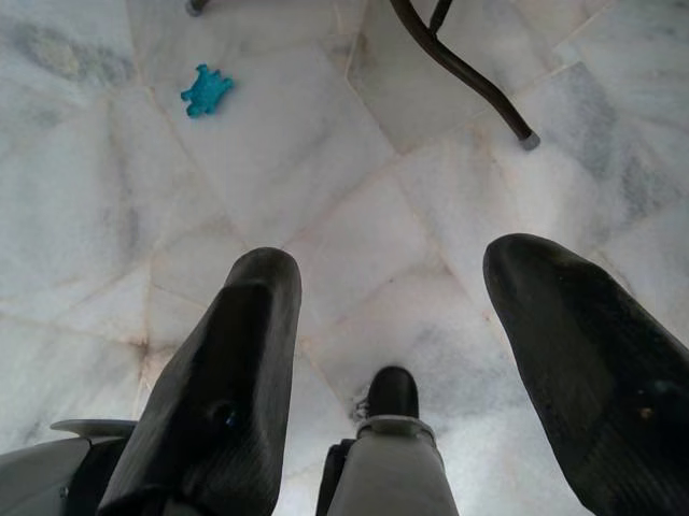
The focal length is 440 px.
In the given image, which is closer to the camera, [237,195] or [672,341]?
[672,341]

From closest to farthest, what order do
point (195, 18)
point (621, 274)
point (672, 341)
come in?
point (672, 341) < point (621, 274) < point (195, 18)

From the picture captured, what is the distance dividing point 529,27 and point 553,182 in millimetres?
275

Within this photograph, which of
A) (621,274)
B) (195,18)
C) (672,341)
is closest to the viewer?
(672,341)

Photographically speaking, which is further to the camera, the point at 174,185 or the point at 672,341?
the point at 174,185

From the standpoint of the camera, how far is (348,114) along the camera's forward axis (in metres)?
0.724

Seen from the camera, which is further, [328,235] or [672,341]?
[328,235]

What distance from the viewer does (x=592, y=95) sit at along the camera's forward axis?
70.3 centimetres

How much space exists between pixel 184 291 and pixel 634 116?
77.2 centimetres

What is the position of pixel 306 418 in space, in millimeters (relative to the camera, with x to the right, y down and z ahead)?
(-58, 245, 651)

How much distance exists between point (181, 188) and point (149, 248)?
11.3cm

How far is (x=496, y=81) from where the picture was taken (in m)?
0.715

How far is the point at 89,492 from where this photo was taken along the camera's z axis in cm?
28.8

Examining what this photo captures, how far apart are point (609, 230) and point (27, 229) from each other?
952 millimetres

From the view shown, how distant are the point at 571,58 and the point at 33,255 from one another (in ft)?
3.141

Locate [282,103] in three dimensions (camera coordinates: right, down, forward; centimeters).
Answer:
(-10.5, -25.5, 73.7)

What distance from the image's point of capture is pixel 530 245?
93mm

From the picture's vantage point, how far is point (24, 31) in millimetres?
808

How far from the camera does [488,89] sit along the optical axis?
0.615 m

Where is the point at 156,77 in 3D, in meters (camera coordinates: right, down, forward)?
(-0.333, -0.312, 0.768)

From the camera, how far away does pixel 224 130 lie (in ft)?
2.425

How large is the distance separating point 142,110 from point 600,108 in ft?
2.515

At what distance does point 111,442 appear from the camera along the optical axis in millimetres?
331
